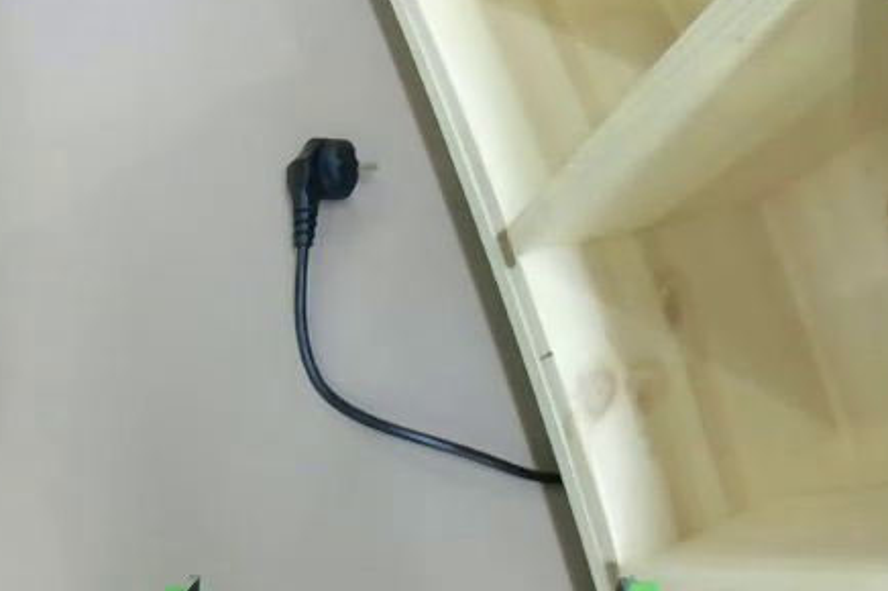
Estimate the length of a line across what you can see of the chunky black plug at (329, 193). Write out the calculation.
Actual size ≈ 3.6 cm
Edge pixels: (290, 193), (351, 193)
Size in pixels = 351 - 290 = 61 px
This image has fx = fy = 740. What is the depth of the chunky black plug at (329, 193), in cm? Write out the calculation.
Distance = focal length * actual size / size in pixels = 740 * 3.6 / 61 = 43.7 cm
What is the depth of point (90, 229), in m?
0.399
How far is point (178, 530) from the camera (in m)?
0.380
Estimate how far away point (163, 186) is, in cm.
41.3
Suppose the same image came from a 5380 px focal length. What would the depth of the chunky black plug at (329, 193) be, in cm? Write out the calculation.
Distance = focal length * actual size / size in pixels = 5380 * 3.6 / 61 = 317.5 cm
